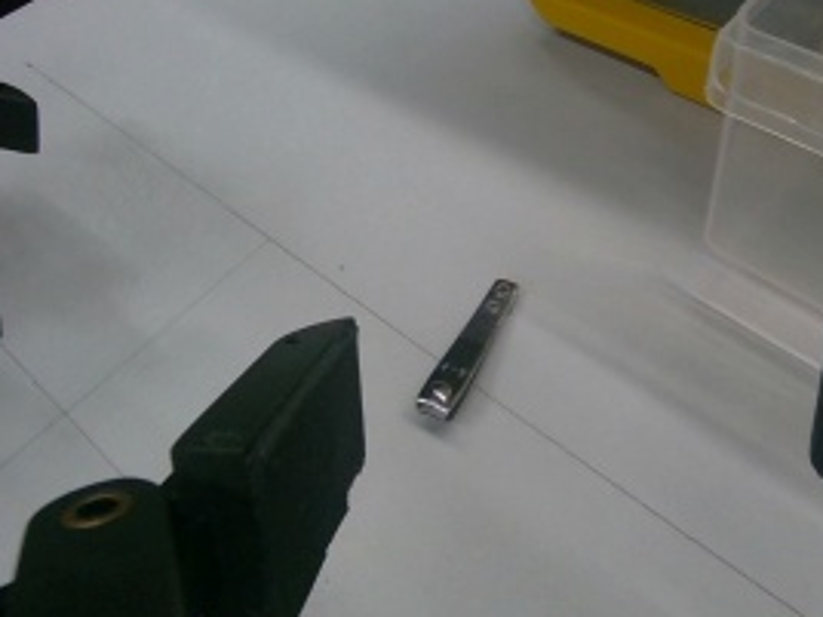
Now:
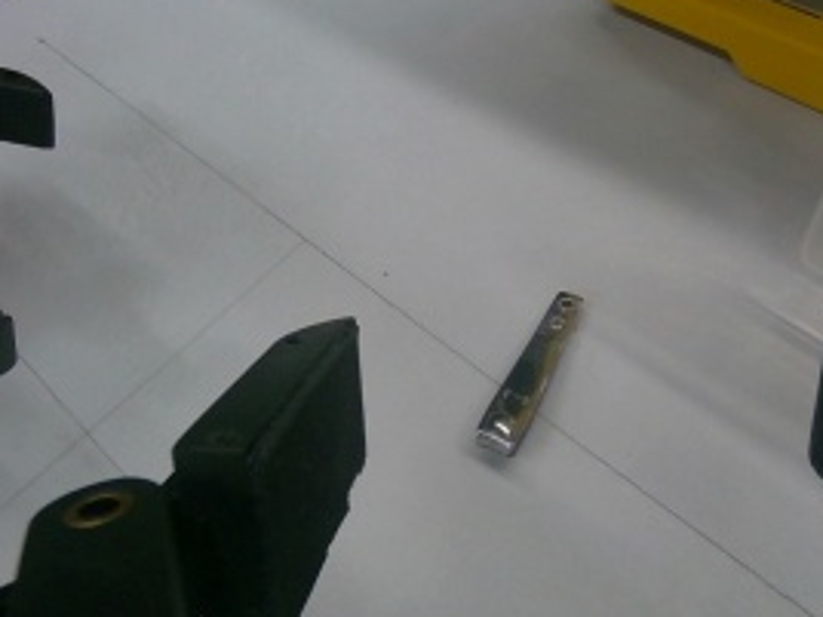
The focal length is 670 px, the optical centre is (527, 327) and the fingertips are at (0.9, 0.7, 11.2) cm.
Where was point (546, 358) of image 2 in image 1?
[486, 338]
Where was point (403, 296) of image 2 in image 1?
[356, 285]
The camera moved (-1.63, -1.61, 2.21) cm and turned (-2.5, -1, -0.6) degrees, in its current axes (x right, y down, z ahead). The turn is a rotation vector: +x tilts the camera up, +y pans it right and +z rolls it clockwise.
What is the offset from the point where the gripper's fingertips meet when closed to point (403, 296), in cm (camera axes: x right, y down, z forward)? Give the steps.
Match in image 1: (356, 285)
Lens distortion: small
With the camera's turn undone = (356, 285) rotated by (2.5, 1, 0.6) degrees = (368, 254)
Shift in y = 254 − 296 = -42 px
Pixels from centre = 254 − 327 = -73 px
Depth = (focal length × move down − pixels from centre × move ahead) / shift = (670 × (-1.61) − (-73) × 2.21) / (-42) = (-1078.7 − (-161.33)) / (-42) = -917.37 / (-42) = 21.8 cm
Right of the camera = (x − centre x) × depth / focal length = (403 − 527) × 21.8 / 670 = -4.0 cm
Down from the camera = (y − centre y) × depth / focal length = (296 − 327) × 21.8 / 670 = -1.0 cm
From the fingertips = (right, down, depth) − fingertips = (-4.0, -1.0, 21.8) − (0.9, 0.7, 11.2) = (-4.9, -1.7, 10.6) cm
Would closing now pinch that exact spot? no
